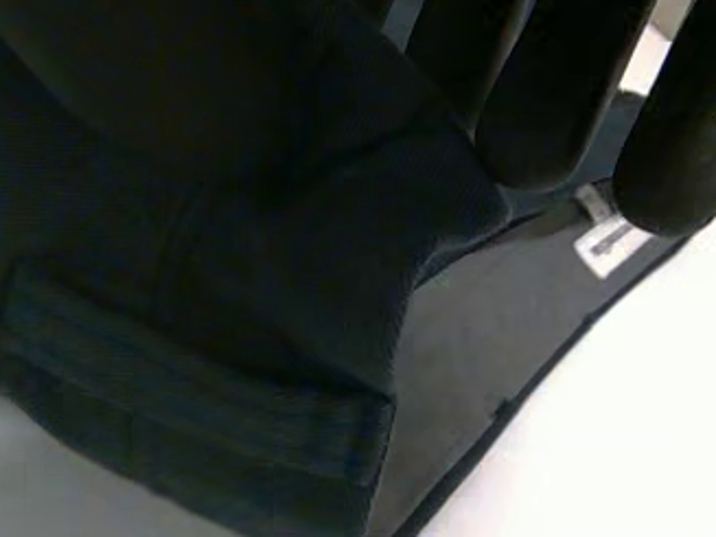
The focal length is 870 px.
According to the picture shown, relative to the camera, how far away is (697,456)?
0.270 m

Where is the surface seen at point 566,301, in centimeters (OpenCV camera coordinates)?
(7.0, 1.1, 28.8)

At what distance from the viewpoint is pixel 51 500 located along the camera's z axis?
162mm

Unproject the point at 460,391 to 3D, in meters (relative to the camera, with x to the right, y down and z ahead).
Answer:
(0.028, 0.033, 0.235)

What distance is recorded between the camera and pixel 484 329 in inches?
10.10

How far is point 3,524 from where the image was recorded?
15.6cm

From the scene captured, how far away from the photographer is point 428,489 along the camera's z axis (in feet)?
0.681

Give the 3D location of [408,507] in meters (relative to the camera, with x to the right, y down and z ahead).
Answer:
(0.012, 0.054, 0.201)

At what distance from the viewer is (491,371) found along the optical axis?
24.6 cm

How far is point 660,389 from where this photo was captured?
11.16 inches

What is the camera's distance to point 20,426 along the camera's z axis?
0.168 m

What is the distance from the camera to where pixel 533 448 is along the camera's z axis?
23.3 cm
